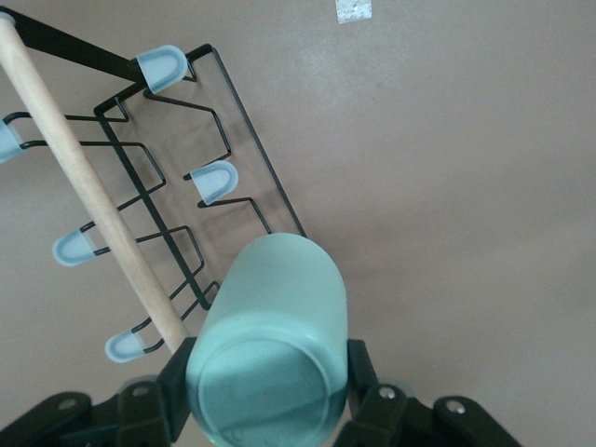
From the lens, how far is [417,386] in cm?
39.3

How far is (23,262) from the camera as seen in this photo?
39.8 cm

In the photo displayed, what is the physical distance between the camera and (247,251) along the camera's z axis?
189mm

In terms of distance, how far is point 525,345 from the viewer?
371 mm

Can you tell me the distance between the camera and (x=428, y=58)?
1.042 feet

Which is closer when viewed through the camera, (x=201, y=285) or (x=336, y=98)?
(x=336, y=98)

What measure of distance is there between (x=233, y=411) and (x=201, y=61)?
0.31m

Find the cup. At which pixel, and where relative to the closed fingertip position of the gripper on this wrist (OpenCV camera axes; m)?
[269,336], offset (0.001, -0.024, -0.050)

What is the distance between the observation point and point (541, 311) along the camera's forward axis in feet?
1.19

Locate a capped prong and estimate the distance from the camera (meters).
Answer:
(211,180), 0.207 meters

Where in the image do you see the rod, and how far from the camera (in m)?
(88,186), 0.184 m

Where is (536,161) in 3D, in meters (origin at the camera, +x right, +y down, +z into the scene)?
(0.218, -0.058, 0.329)

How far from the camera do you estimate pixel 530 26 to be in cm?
30.5

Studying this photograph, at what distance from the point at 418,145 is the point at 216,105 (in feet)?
0.64

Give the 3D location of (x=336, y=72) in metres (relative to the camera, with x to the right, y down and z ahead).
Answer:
(0.033, -0.139, 0.327)

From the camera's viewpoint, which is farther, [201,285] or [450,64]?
[201,285]

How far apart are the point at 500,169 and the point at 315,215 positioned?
0.18 m

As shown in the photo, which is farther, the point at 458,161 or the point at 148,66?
the point at 458,161

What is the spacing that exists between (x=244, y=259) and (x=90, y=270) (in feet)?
0.98

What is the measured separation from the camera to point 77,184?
183mm
